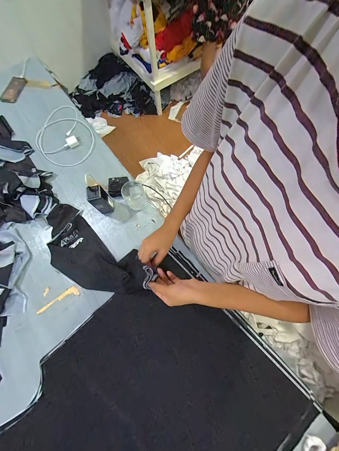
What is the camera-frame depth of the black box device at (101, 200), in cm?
65.7
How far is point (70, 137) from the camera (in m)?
0.809
